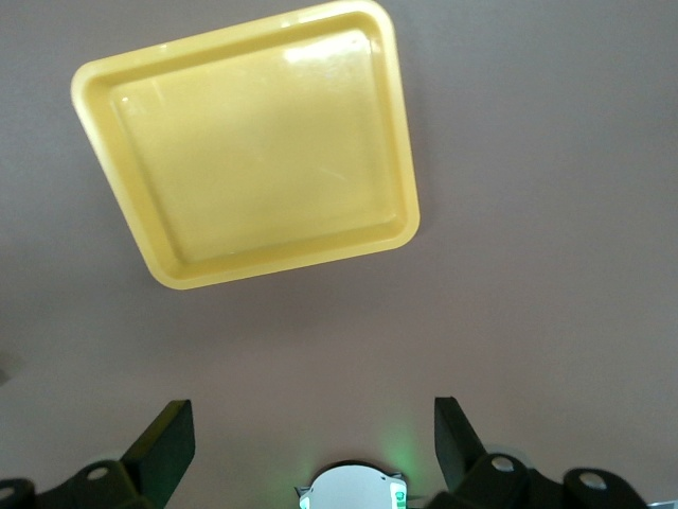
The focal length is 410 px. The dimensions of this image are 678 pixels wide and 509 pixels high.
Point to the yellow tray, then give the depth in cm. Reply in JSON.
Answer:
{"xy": [249, 139], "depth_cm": 46.2}

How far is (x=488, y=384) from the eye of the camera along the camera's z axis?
608 mm

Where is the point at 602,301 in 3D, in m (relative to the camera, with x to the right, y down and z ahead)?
(0.351, 0.061, 0.547)

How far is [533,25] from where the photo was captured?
41.1 cm

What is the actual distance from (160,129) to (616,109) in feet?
1.653

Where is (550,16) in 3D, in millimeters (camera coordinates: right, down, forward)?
(209, -240, 407)

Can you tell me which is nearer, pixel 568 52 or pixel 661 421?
pixel 568 52

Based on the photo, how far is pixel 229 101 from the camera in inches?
17.49

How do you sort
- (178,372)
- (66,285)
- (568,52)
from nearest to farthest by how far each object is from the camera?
(568,52), (66,285), (178,372)

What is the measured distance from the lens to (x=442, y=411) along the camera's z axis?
0.138 m

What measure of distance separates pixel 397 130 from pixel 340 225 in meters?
0.134

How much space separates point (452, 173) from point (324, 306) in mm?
237

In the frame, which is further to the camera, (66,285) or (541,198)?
(66,285)

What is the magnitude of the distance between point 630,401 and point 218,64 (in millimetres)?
738

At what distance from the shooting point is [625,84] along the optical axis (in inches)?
17.04

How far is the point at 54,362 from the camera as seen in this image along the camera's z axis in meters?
0.595

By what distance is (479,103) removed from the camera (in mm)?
443

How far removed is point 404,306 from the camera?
55.2 centimetres
